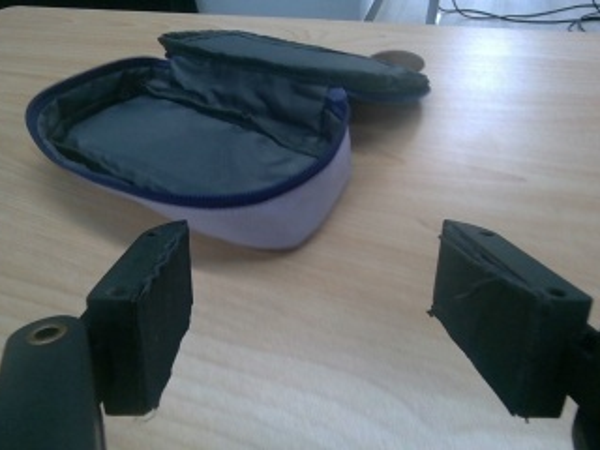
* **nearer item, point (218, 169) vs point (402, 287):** Point (402, 287).
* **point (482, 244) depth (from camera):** 8.4 centimetres.
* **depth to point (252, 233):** 21.1 centimetres.
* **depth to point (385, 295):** 20.5 centimetres.
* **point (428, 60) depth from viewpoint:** 36.1 centimetres.
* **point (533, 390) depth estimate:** 7.0 centimetres.
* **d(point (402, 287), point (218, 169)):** 13.6 centimetres.
